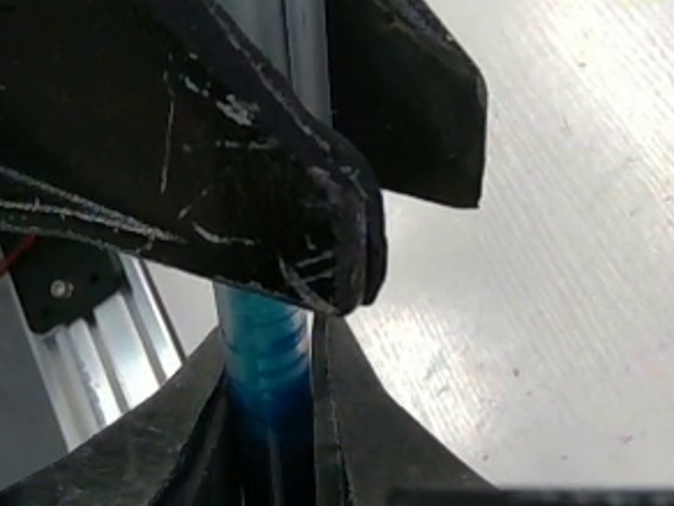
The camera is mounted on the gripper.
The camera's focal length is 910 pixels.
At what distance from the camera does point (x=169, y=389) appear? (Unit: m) The depth is 0.108 metres.
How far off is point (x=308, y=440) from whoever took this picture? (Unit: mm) Close to 121 millimetres.
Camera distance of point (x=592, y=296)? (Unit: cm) Its depth is about 43.0 centimetres.
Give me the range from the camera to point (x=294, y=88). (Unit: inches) Its depth is about 2.9 inches.
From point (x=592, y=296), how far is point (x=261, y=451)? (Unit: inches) About 13.2 inches apart.
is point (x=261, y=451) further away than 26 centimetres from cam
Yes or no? No
